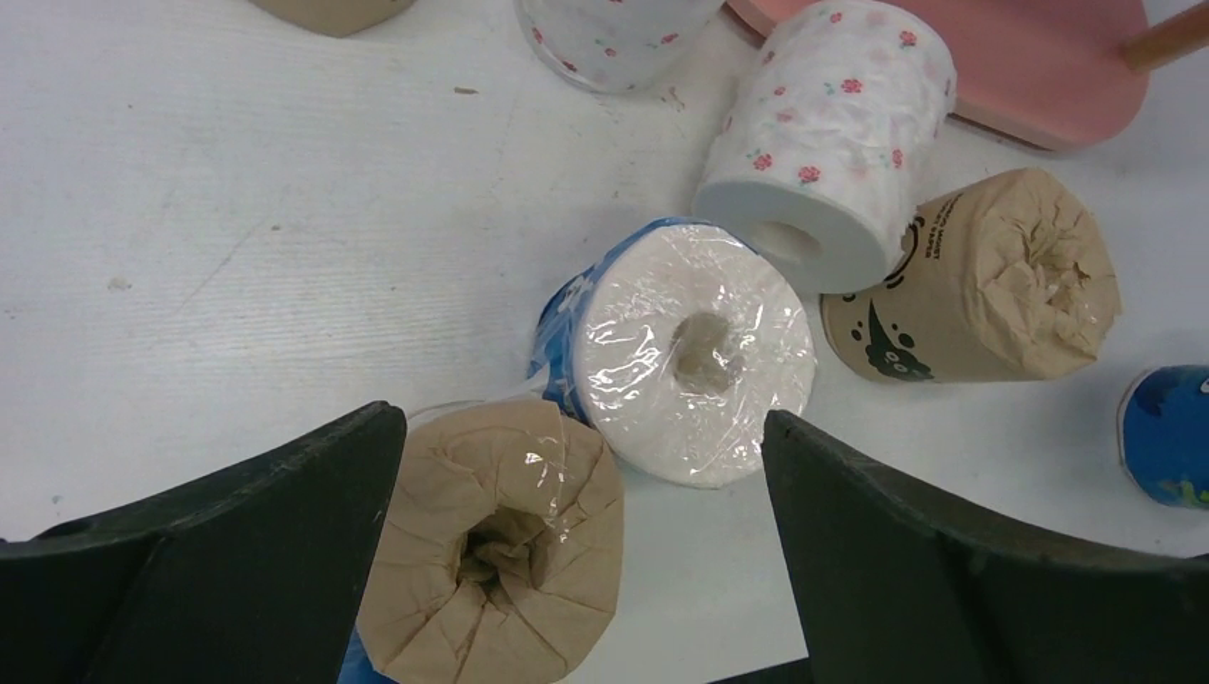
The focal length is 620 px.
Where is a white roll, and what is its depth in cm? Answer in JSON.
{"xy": [846, 103], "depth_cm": 28.9}
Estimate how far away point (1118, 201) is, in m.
0.496
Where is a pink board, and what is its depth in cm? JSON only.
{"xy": [1051, 89], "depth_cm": 44.1}
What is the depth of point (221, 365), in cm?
29.2
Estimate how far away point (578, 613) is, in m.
0.222
